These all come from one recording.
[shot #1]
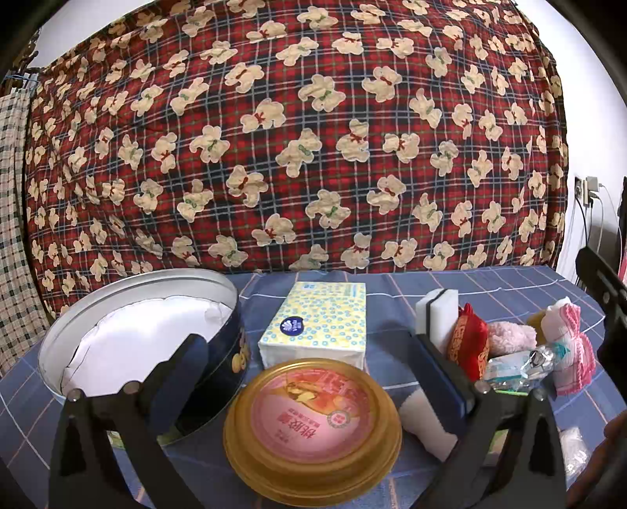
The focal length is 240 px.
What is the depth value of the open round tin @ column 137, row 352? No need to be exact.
approx. 233mm
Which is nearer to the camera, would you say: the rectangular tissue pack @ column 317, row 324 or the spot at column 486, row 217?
the rectangular tissue pack @ column 317, row 324
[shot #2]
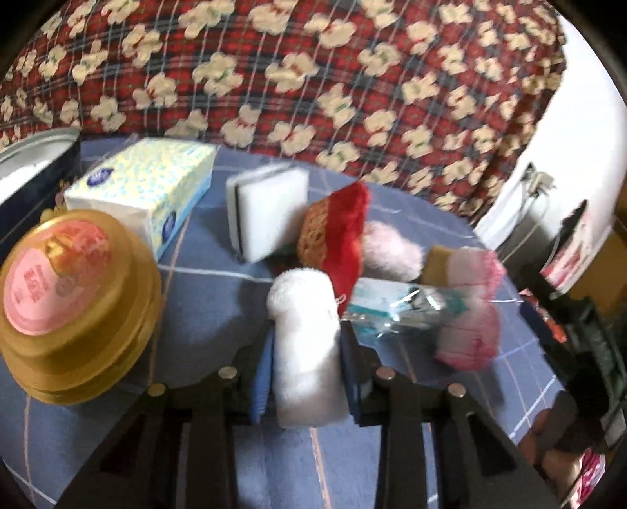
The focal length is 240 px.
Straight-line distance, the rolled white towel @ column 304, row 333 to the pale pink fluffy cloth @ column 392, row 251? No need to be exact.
approx. 101mm
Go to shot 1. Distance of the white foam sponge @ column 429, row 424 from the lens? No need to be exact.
approx. 129mm
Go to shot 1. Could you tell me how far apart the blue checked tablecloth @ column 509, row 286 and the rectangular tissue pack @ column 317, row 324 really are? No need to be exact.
approx. 439mm
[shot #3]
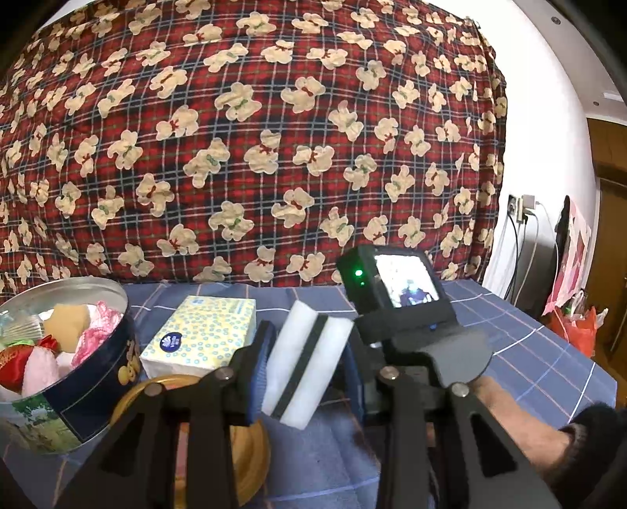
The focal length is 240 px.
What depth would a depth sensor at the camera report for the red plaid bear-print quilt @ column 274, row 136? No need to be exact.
approx. 357mm
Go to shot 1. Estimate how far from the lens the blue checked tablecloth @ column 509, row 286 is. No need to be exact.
approx. 365mm
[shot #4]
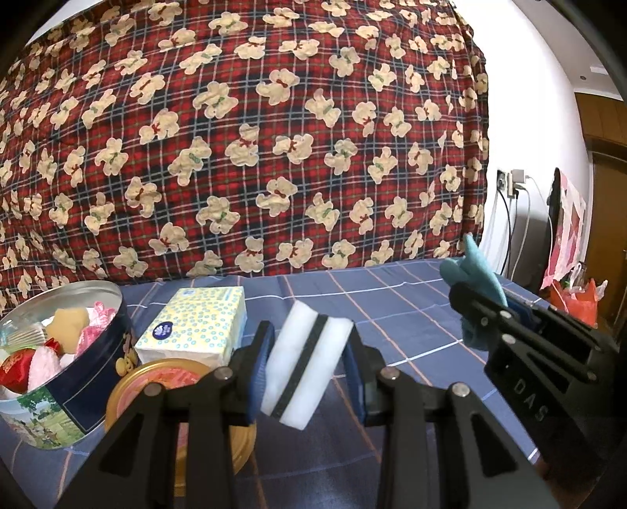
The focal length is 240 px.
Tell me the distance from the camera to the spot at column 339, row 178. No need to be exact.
approx. 452mm
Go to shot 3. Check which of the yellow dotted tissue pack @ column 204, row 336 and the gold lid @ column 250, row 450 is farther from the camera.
the yellow dotted tissue pack
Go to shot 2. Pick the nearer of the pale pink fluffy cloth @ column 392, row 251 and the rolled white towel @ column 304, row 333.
the rolled white towel
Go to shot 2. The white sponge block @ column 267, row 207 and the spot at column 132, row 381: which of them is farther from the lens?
the white sponge block @ column 267, row 207
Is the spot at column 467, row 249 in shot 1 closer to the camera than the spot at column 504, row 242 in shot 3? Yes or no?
yes
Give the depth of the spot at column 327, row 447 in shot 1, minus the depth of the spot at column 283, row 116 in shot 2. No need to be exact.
-234mm
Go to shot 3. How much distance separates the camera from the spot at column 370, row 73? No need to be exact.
approx. 343mm
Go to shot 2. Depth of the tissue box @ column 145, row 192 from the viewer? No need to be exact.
approx. 126mm
